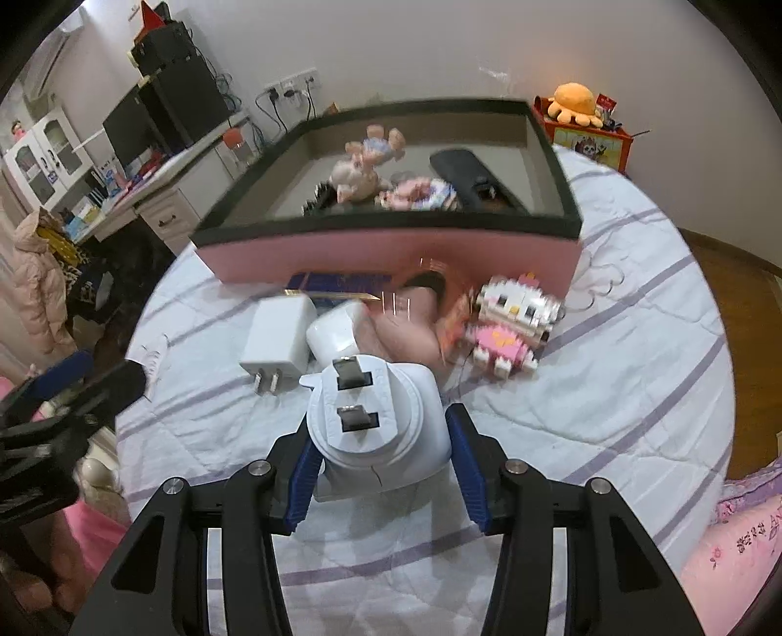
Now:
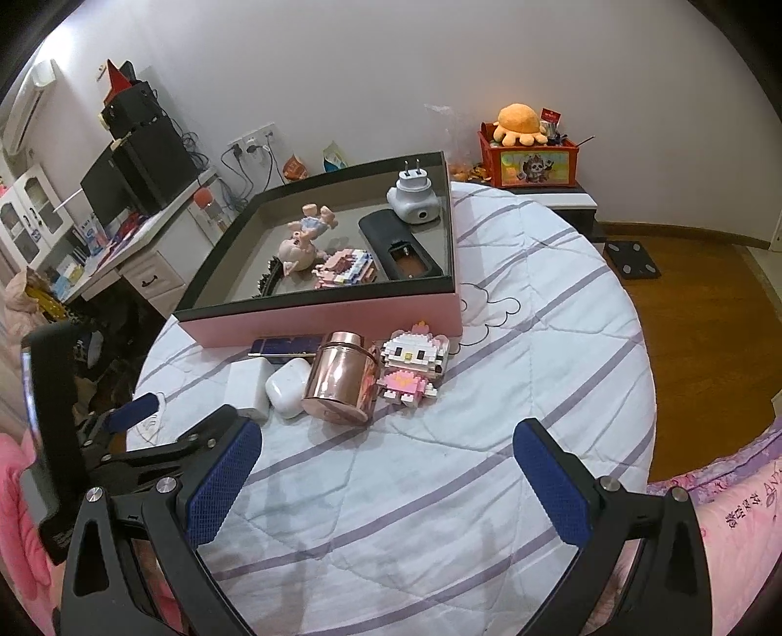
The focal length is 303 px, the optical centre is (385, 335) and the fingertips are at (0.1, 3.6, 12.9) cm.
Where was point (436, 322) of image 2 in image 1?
[545, 277]
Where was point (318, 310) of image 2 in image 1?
[387, 241]
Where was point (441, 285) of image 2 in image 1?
[559, 228]
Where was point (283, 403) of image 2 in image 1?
[331, 357]
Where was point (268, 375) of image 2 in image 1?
[310, 320]
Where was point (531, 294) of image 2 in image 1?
[632, 266]
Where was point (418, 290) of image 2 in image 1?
[530, 229]
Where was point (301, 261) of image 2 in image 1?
[361, 189]
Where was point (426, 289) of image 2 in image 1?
[541, 230]
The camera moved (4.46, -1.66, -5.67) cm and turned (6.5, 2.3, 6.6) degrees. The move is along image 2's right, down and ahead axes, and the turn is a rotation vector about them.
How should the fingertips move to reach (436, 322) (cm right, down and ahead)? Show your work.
Same point in image 1: (545, 277)
Lens distortion: too large to triangulate
Estimated depth ~ 21.7 cm
Right of the camera = (x - centre x) * depth / focal length = (436 - 385) * 21.7 / 303 = 3.7 cm
Down from the camera = (y - centre y) * depth / focal length = (322 - 335) * 21.7 / 303 = -0.9 cm
Offset = (right, down, depth) - fingertips = (3.7, -0.9, 21.7) - (0.1, 3.6, 12.9) = (3.6, -4.5, 8.8) cm
Would the fingertips close on that exact spot? no
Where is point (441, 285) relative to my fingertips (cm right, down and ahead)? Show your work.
Same point in image 1: (559, 228)
Lens distortion: too large to triangulate
Estimated depth ~ 19.1 cm
Right of the camera = (x - centre x) * depth / focal length = (441 - 385) * 19.1 / 303 = 3.5 cm
Down from the camera = (y - centre y) * depth / focal length = (285 - 335) * 19.1 / 303 = -3.2 cm
Offset = (right, down, depth) - fingertips = (3.5, -3.2, 19.1) - (0.1, 3.6, 12.9) = (3.4, -6.8, 6.2) cm
Would the fingertips close on that exact spot? no
